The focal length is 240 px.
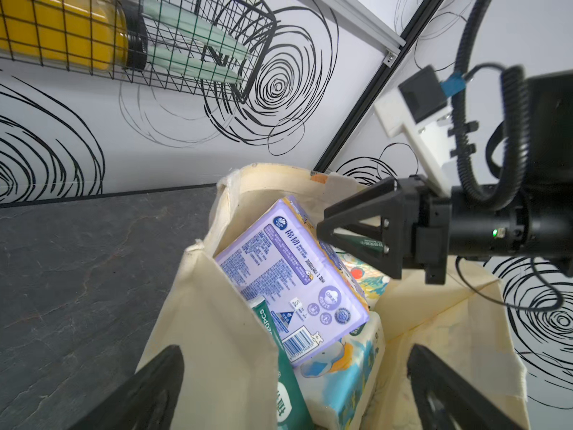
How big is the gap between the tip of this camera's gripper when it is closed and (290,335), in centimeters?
15.0

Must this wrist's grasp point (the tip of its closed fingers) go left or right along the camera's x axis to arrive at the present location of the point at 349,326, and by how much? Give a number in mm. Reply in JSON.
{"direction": "right", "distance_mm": 54}

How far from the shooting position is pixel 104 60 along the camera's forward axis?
7.25 inches

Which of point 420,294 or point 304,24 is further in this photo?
point 304,24

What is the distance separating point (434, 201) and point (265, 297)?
168 mm

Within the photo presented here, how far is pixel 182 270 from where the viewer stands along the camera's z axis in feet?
0.562

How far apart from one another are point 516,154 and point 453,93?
5.4 centimetres

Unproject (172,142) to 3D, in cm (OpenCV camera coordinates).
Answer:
(-22.4, -13.5, 48.9)

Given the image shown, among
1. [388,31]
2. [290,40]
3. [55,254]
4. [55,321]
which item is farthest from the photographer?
[388,31]

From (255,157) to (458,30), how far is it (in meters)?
0.552

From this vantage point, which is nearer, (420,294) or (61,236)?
(420,294)

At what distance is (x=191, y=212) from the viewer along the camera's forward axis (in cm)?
51.7

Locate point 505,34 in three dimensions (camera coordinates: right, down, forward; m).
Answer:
(0.455, -0.352, 0.484)

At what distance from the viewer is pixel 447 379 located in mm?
70

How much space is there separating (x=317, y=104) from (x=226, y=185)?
0.496 metres

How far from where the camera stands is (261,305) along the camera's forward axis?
237 millimetres

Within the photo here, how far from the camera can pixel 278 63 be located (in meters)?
0.486

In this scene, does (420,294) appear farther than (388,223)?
Yes

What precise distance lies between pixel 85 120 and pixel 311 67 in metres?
0.430

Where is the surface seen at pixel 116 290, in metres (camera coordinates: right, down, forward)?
(-0.253, 0.106, 0.370)

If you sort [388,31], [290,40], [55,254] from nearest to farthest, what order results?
[55,254], [290,40], [388,31]

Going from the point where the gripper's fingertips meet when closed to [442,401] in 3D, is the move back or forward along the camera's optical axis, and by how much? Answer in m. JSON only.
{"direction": "back", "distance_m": 0.023}

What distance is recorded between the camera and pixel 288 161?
748 mm

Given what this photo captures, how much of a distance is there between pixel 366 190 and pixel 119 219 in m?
0.426

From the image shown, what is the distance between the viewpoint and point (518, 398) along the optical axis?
18.6 cm

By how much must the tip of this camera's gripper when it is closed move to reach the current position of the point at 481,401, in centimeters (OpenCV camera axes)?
(4.8, -0.4, -3.3)

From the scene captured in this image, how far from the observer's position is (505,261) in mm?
534
